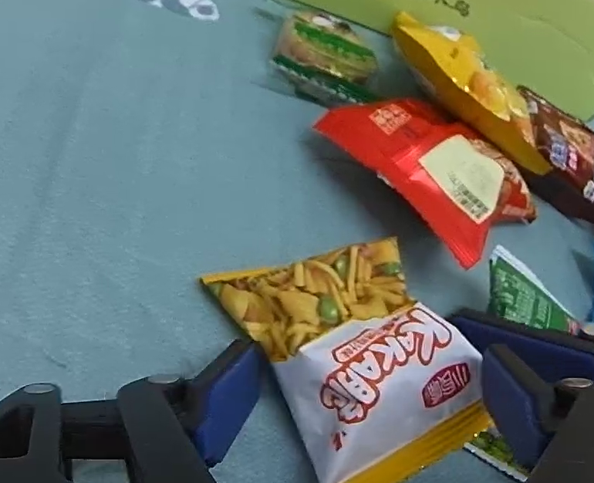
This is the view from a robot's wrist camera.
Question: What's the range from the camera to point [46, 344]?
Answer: about 14.8 cm

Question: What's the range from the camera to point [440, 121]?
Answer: about 23.8 cm

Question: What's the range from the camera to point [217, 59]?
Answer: about 25.7 cm

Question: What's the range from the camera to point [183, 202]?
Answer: about 20.0 cm

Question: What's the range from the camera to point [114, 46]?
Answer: about 23.2 cm

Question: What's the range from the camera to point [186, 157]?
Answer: about 21.3 cm

